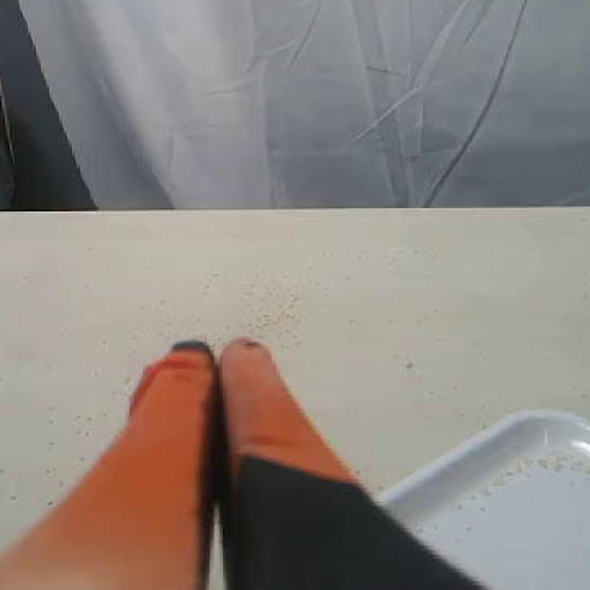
- TCP delta to the tray near (576, 507) (metres): 0.17 to the right, 0.21 down, 0.21 forward
